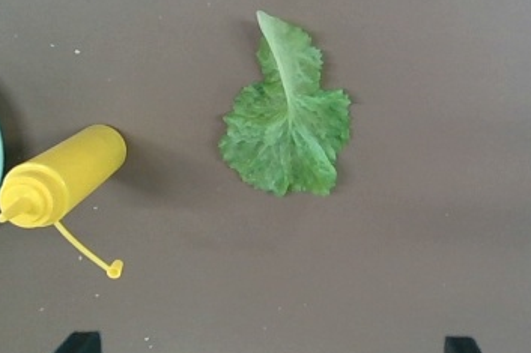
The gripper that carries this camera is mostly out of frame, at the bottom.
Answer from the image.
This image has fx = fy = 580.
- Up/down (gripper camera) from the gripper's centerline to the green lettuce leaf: Up
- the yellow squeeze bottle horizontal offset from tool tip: 17.1 centimeters to the left
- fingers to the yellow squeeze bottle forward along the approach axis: 24.0 centimeters
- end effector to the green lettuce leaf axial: 35.9 centimeters
